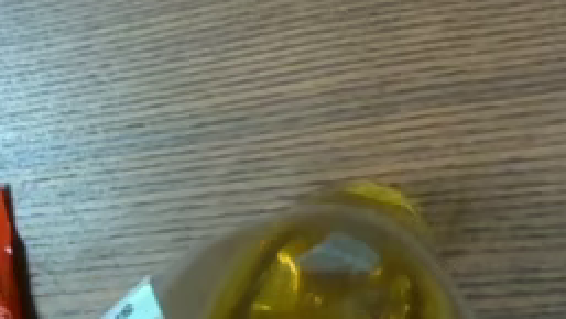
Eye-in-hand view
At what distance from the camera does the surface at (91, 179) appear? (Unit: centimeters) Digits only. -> 20.0
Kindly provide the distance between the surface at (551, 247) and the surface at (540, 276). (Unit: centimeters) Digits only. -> 0.8
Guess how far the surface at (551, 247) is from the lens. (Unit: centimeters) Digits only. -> 18.1
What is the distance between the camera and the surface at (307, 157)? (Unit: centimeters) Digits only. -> 19.0
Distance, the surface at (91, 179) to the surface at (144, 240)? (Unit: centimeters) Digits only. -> 2.3
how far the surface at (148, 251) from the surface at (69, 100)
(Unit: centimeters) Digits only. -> 4.9
